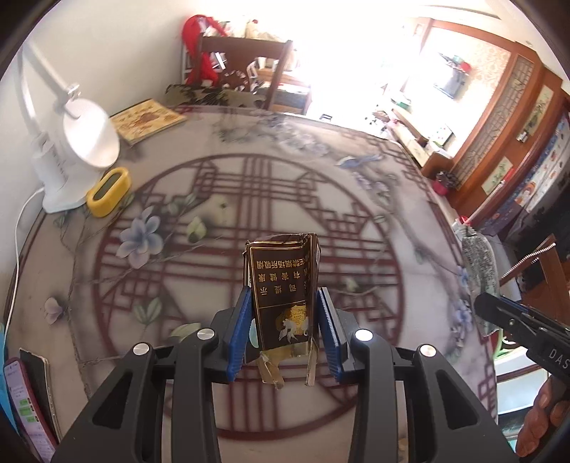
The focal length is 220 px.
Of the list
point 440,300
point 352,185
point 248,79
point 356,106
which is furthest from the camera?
point 356,106

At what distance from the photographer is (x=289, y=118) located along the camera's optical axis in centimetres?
52.0

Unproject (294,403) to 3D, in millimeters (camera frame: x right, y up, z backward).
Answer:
(9, -164, -175)

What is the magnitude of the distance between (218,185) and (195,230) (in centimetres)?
9.1

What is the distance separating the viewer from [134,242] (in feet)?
0.77

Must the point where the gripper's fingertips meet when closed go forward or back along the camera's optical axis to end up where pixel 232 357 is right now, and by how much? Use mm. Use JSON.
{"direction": "back", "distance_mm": 61}

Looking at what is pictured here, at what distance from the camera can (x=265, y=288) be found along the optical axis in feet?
0.38

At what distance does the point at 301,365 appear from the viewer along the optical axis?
7.90 inches

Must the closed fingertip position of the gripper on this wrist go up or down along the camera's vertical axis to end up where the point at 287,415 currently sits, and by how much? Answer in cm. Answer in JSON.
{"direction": "down", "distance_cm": 13.9}

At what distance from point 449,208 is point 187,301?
263.5 centimetres

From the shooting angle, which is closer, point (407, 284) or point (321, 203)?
point (407, 284)

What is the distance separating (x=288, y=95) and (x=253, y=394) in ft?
7.04

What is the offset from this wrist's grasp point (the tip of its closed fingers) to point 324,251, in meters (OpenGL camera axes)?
(0.053, 0.019, -0.161)

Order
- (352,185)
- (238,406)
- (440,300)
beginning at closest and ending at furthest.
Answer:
(238,406) < (440,300) < (352,185)

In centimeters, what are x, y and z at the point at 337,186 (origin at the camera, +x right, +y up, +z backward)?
(9.5, 9.8, -38.2)

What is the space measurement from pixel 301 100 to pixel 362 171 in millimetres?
1749

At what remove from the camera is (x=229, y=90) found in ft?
1.98

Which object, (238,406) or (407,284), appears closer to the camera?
(238,406)

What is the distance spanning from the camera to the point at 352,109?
3.00 meters

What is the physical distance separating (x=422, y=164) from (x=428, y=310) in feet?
8.49

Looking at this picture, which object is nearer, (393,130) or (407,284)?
(407,284)

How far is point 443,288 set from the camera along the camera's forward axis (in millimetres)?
300

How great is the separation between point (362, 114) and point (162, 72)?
10.790 feet

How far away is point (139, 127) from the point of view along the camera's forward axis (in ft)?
1.22

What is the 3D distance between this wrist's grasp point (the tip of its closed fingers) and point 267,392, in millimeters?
126

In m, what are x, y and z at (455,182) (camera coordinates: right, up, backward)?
(1.973, 0.663, -1.909)

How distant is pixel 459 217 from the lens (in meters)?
1.88
